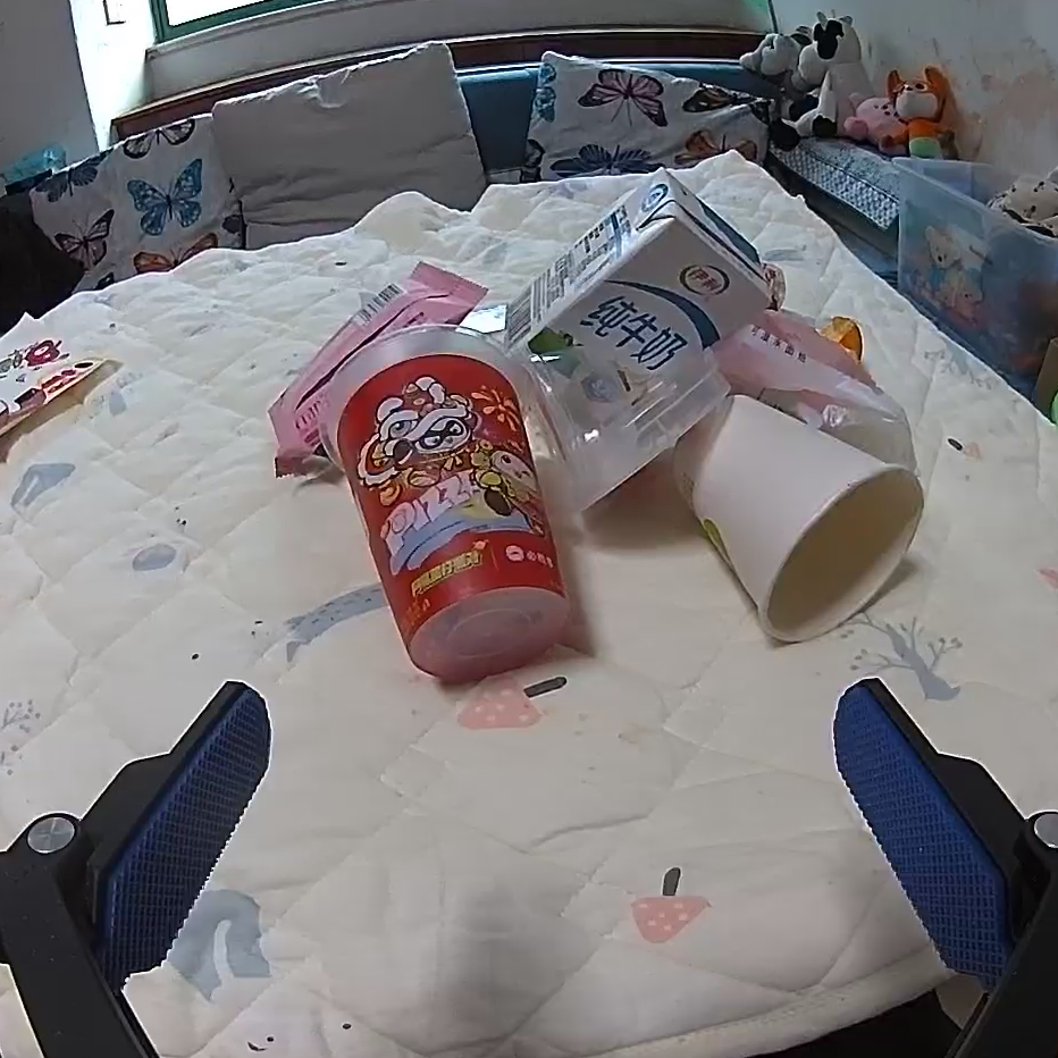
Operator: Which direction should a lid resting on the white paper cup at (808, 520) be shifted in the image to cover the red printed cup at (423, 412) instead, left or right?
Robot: left
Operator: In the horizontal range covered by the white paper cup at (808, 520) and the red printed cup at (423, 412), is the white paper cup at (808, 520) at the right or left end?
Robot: right
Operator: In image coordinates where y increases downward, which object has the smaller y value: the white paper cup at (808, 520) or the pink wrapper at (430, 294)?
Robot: the pink wrapper
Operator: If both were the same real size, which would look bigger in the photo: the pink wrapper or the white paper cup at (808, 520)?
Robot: the white paper cup
